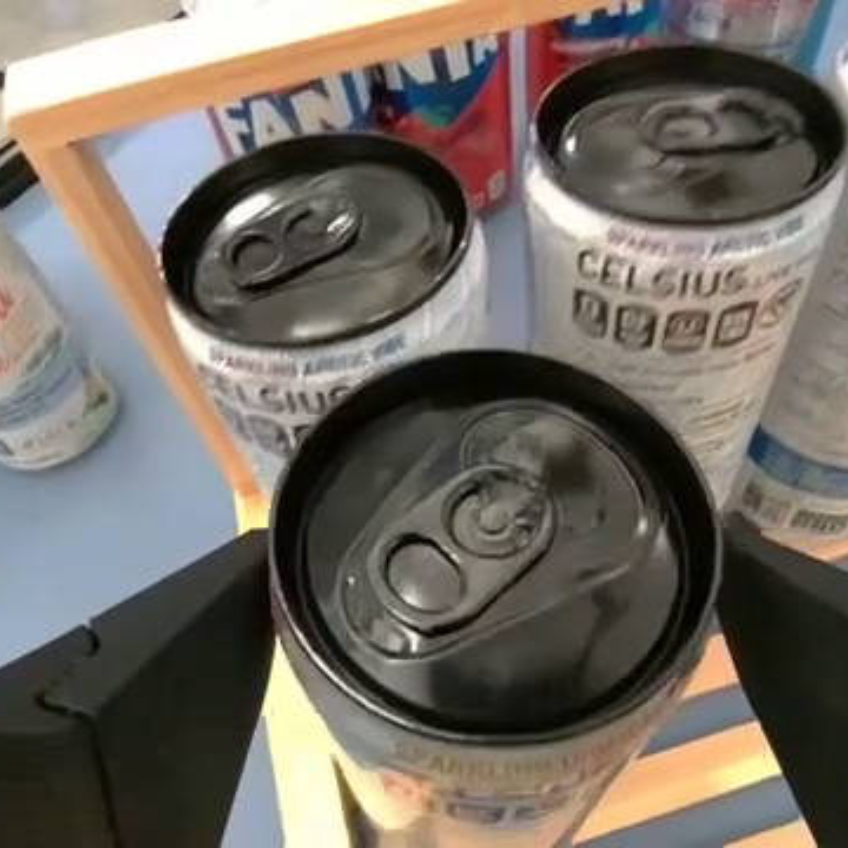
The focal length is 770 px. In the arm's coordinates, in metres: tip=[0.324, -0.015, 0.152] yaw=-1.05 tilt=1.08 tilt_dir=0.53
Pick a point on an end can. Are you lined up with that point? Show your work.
End can: pixel (493, 542)
Where the gripper would land if lowered straight down: (499, 564)
Offset right in the picture ≈ -0.001 m
Offset up in the picture ≈ -0.006 m (as if seen from straight overhead; perspective puts the point's pixel above the landing spot)
Picture right, in the arm's axes = (cos(yaw), sin(yaw)) = (cos(-1.05), sin(-1.05)) = (0.498, -0.867)
Picture up, in the arm's axes = (-sin(yaw), cos(yaw)) = (0.867, 0.498)
Move = offset right × picture right + offset up × picture up = -0.001 × (0.498, -0.867) + (-0.006) × (0.867, 0.498) = (-0.006, -0.002) m
Goal = tip + move = (0.324, -0.015) + (-0.006, -0.002) = (0.318, -0.017) m
Length of the move = √((-0.006)² + (-0.002)²) = 0.006 m
Lined up (within 0.02 m)? 0.006 < 0.02, so yes
